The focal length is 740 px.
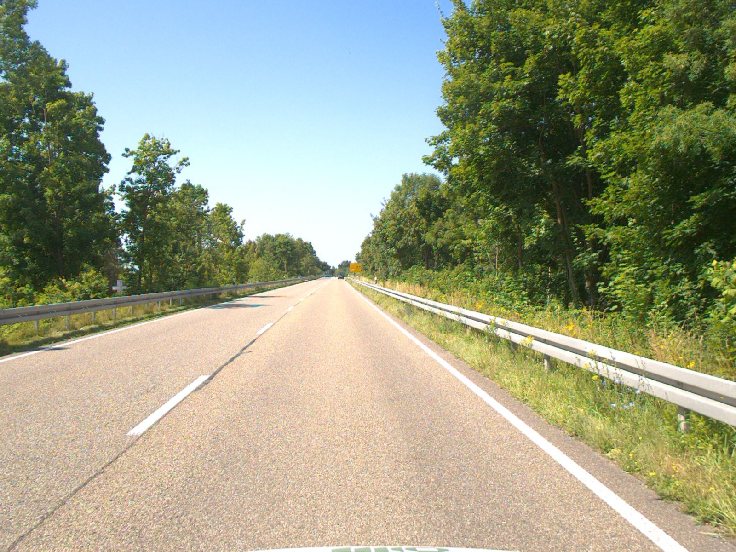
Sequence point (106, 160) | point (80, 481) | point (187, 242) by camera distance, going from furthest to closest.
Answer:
point (187, 242) > point (106, 160) > point (80, 481)

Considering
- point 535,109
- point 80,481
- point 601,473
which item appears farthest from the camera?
point 535,109

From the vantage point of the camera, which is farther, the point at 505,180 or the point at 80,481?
the point at 505,180

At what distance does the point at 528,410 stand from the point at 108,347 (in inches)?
384

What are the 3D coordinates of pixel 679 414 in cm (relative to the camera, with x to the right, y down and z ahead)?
(249, 106, 600)

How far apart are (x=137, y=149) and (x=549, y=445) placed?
45145 millimetres

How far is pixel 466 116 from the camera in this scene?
26.8m

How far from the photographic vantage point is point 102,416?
7.89 meters

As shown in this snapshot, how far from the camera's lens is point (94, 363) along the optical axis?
12515 mm

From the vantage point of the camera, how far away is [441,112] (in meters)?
26.7

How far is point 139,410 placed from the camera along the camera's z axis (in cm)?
836

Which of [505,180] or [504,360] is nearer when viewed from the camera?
[504,360]

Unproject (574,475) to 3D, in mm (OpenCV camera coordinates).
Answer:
(1624, 1494, 5884)

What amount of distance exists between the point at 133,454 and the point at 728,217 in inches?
620

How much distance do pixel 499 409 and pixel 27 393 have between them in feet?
19.2

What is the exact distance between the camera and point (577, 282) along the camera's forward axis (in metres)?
24.1

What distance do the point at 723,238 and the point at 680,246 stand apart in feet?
6.44

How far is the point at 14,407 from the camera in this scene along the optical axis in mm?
8455

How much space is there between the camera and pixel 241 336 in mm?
17863

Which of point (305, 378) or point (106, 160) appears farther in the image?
point (106, 160)

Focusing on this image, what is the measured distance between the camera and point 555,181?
24895 mm

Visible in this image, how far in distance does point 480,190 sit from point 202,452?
71.6 ft

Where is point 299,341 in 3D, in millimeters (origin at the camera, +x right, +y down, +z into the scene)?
(-1549, 1403, 16765)
